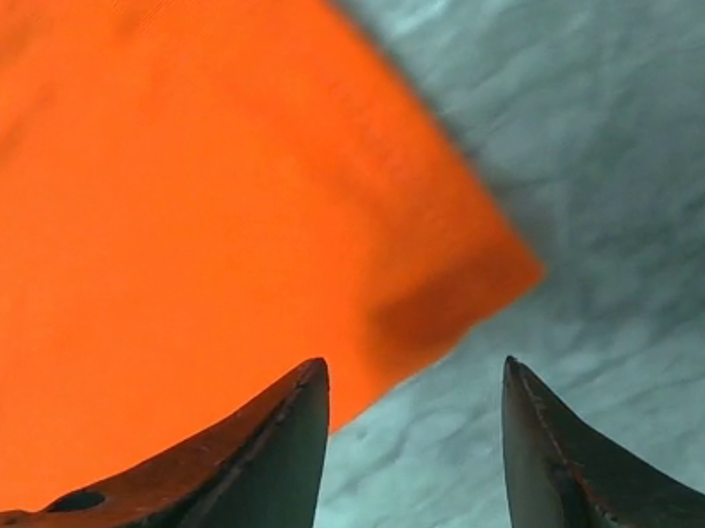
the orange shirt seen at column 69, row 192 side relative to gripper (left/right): Left.
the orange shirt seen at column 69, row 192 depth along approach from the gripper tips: 4.1cm.
